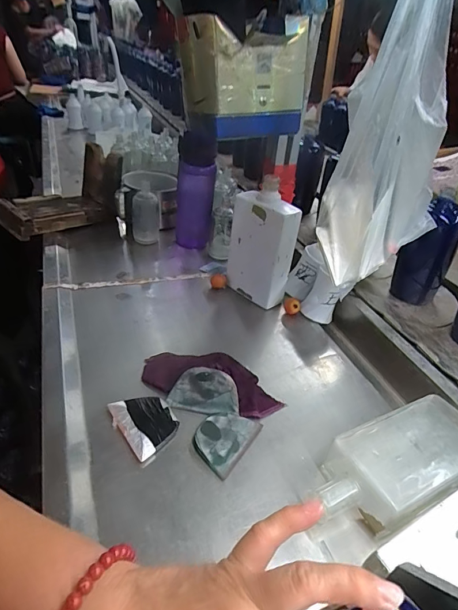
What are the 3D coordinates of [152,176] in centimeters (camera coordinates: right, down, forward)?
(-17.7, -29.5, 91.1)

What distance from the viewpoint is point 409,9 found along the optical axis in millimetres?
367

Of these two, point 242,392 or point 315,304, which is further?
point 315,304

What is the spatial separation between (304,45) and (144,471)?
0.56 meters

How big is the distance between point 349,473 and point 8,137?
244.2 centimetres

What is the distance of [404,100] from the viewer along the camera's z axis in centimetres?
38.9

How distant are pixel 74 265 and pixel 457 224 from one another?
0.68m

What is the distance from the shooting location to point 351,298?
0.68m

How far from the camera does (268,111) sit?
21.39 inches

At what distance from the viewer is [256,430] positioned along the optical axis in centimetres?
45.6

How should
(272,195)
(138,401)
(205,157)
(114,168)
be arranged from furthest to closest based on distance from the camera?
(114,168), (205,157), (272,195), (138,401)

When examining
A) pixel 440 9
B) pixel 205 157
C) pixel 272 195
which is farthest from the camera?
pixel 205 157

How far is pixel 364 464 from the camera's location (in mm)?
385

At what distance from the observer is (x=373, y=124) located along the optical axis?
0.41 meters

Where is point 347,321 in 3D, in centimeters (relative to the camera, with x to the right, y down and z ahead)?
(20.9, 2.9, 69.4)

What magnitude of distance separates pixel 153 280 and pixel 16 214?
301mm

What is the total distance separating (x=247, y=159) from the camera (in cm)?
120.8

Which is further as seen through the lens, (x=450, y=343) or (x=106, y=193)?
(x=106, y=193)

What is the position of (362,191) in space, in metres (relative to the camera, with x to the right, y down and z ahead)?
(0.146, -0.123, 0.429)

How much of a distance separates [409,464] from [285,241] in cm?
35.1

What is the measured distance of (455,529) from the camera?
0.34m

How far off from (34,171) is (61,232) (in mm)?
1758

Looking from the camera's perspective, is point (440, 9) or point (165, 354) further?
point (165, 354)
